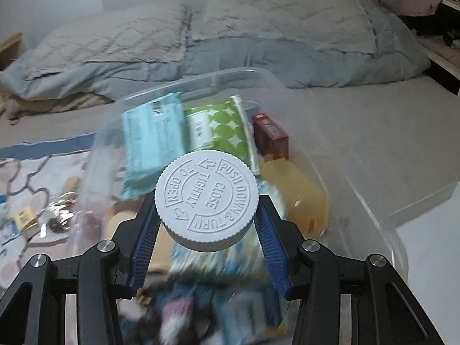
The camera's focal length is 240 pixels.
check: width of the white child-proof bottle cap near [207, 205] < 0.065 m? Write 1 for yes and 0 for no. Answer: 1
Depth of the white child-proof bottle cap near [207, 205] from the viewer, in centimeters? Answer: 10.1
